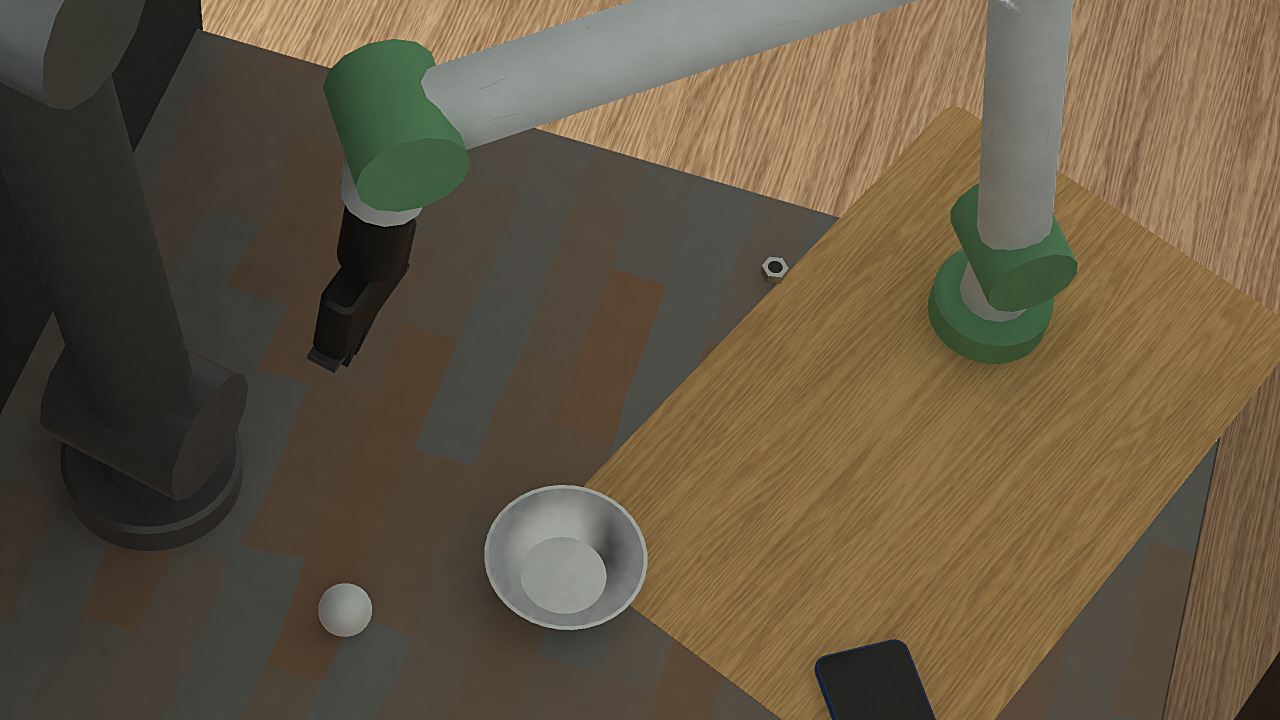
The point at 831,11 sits 1.71 metres from the camera.
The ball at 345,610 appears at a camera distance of 1.95 metres.
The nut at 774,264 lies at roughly 2.19 metres from the camera.
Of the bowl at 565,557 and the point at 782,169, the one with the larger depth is the point at 782,169.
